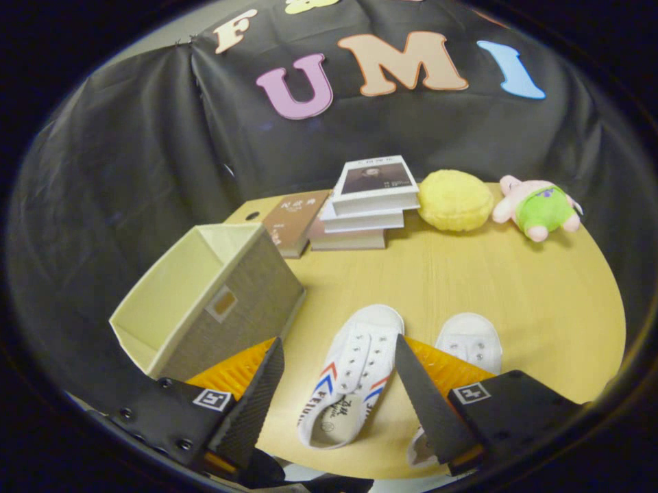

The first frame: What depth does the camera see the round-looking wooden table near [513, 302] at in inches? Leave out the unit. 10
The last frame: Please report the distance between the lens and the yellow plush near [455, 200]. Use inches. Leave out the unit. 15
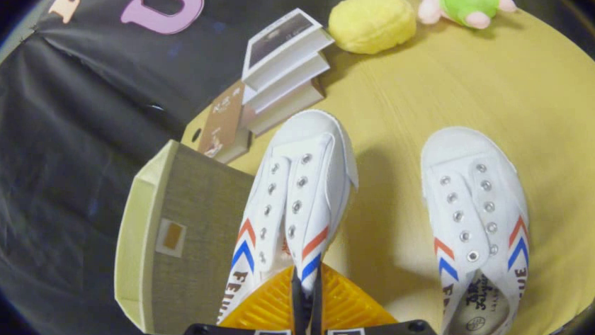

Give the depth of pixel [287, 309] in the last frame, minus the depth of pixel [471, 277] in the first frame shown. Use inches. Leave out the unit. -9
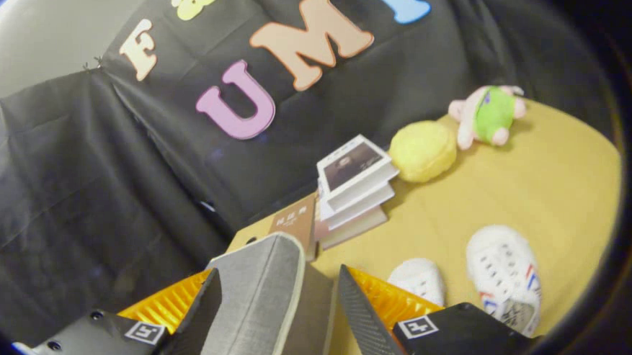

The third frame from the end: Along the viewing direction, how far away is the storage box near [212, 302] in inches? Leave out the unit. 9
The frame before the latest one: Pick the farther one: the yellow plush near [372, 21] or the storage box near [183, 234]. yellow plush
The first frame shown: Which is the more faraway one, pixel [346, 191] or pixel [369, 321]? pixel [346, 191]
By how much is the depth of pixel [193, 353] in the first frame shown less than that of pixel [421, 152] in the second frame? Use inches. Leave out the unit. 2
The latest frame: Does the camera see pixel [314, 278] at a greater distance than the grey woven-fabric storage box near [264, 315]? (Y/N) Y
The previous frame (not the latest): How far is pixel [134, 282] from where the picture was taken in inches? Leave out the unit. 11
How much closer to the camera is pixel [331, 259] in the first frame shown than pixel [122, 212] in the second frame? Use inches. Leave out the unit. 11
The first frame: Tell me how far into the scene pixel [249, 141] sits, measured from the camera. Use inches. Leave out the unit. 35
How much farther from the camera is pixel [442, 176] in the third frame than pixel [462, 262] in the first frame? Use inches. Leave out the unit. 6
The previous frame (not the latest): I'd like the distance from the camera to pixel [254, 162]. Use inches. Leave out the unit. 17
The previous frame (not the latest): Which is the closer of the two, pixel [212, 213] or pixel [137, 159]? pixel [212, 213]
